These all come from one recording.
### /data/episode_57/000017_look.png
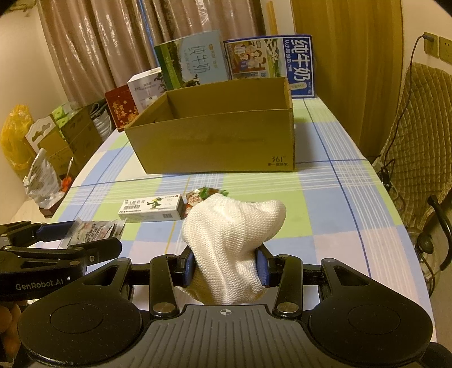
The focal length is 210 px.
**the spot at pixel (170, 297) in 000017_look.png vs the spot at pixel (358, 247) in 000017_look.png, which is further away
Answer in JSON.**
{"value": "spot at pixel (358, 247) in 000017_look.png"}

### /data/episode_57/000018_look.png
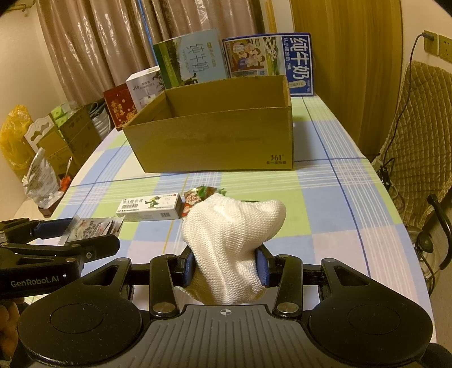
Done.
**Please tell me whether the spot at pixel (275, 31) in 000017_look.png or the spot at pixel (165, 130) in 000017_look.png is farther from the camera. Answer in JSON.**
{"value": "spot at pixel (275, 31) in 000017_look.png"}

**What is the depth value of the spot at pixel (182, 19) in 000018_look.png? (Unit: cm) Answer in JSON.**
{"value_cm": 109.7}

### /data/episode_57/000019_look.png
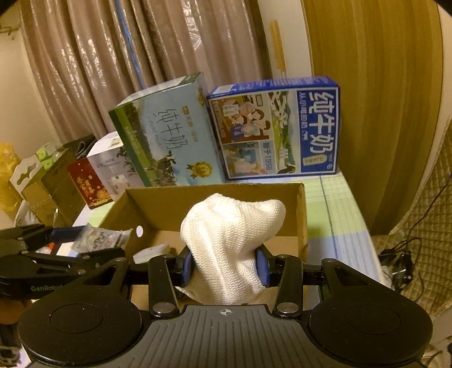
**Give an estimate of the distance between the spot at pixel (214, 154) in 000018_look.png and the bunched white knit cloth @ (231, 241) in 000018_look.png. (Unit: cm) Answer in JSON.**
{"value_cm": 30.1}

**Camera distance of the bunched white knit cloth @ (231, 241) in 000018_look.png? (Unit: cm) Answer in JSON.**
{"value_cm": 11.8}

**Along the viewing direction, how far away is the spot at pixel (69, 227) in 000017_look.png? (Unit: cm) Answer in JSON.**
{"value_cm": 19.0}

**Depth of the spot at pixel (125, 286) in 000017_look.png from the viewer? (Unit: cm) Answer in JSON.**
{"value_cm": 7.0}

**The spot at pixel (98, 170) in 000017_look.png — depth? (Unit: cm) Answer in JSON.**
{"value_cm": 56.2}

